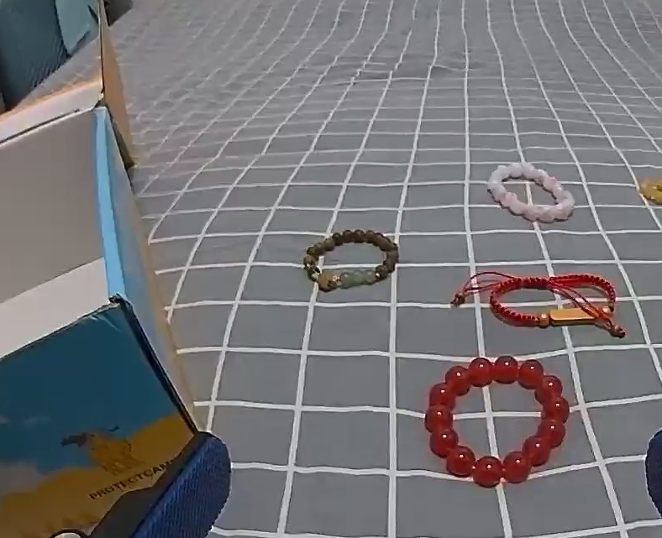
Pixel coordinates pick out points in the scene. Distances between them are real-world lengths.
Quick check: how far is the spot at (515, 363) from the spot at (192, 205)? Answer in a sentence.
Measured point to point, the spot at (515, 363) and the spot at (192, 205) are 30.3 cm apart.
Quick check: how far is the spot at (467, 450) from the spot at (528, 368)? Answer in a sentence.
Measured point to point, the spot at (467, 450) and the spot at (528, 368) are 6.1 cm apart.
Quick check: how far is the spot at (379, 358) from the spot at (478, 19)? Answer in a sentence.
Measured point to point, the spot at (379, 358) and the spot at (478, 19) are 81.1 cm apart.
If I'm looking through this camera, how far away is the spot at (192, 205)? Answer in a sentence.
From the viewpoint of this photo, the spot at (192, 205) is 44.0 cm away.
depth of the spot at (272, 348)
Answer in a sentence.
The spot at (272, 348) has a depth from the camera of 29.9 cm.
